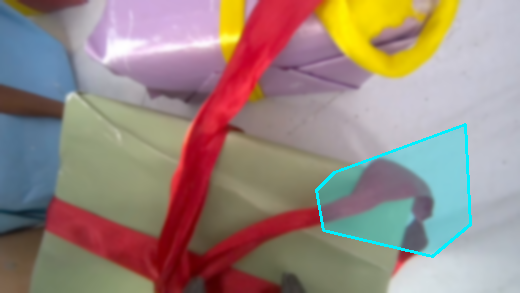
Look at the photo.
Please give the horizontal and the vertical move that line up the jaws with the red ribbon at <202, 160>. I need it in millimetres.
17 mm to the left, 45 mm up
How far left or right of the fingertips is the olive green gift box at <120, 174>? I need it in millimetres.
60 mm to the left
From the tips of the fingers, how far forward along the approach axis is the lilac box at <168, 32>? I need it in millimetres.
Approx. 43 mm
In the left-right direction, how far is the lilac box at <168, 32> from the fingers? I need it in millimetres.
31 mm to the left
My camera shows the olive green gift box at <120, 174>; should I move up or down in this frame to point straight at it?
Up
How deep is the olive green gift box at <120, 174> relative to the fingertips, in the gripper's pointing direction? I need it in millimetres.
Approx. 32 mm
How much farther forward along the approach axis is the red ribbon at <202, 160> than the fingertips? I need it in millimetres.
Approx. 24 mm
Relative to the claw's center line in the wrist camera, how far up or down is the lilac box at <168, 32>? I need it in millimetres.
92 mm up
